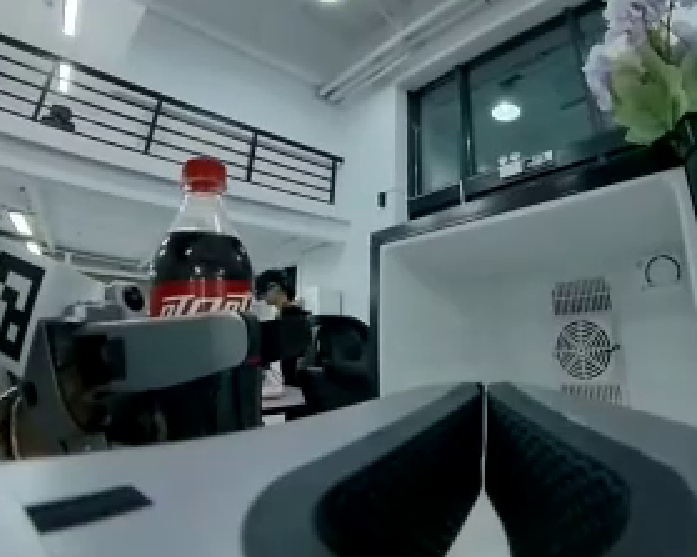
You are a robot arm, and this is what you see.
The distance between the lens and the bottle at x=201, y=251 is 233 mm.
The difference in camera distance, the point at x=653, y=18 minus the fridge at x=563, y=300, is -325 mm.
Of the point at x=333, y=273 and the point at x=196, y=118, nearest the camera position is the point at x=196, y=118.
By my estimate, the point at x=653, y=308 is 379 mm from the camera.
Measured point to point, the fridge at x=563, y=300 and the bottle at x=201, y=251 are 471 mm apart.
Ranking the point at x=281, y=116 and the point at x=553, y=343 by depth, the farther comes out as the point at x=281, y=116.
